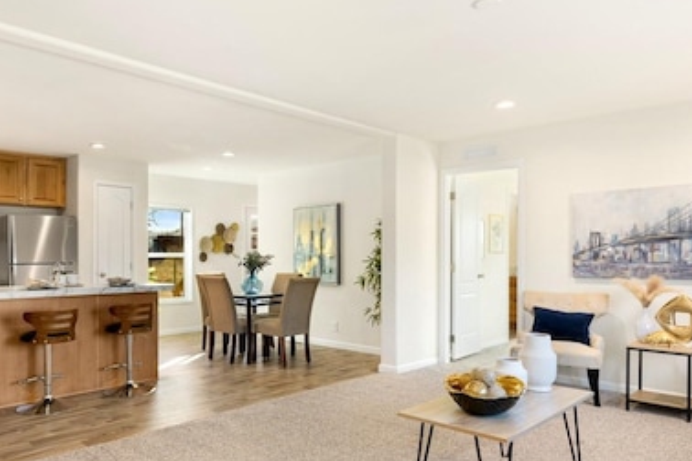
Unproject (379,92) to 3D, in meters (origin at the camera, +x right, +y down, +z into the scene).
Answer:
(0.23, -1.02, 4.36)

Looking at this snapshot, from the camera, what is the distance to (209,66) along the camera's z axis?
3611 mm

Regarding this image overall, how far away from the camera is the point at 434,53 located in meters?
3.56

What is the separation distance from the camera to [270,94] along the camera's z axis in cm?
431

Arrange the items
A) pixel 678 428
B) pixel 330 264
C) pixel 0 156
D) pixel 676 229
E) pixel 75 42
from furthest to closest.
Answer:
pixel 330 264
pixel 0 156
pixel 676 229
pixel 678 428
pixel 75 42

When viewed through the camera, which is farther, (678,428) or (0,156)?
(0,156)

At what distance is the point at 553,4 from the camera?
2.94 metres

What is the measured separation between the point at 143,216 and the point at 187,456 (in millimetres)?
4416

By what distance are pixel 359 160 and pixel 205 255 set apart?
2901 millimetres

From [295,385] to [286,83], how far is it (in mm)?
2705

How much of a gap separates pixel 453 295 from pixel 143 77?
156 inches

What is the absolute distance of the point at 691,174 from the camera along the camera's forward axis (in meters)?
4.91

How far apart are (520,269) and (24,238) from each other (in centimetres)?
518

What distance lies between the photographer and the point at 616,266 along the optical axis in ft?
17.0

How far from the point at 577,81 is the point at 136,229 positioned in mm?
5167

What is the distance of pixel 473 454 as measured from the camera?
3.41 metres

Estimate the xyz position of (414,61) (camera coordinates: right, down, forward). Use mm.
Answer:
(405, -1048, 3681)

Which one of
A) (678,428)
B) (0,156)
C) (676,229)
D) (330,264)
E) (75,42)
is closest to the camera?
(75,42)

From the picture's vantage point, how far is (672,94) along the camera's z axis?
4.68 meters

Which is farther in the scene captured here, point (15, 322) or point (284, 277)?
point (284, 277)

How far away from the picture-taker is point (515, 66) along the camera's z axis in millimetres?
3847

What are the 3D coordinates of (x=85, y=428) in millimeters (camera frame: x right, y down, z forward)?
(-1804, 1371, 3708)
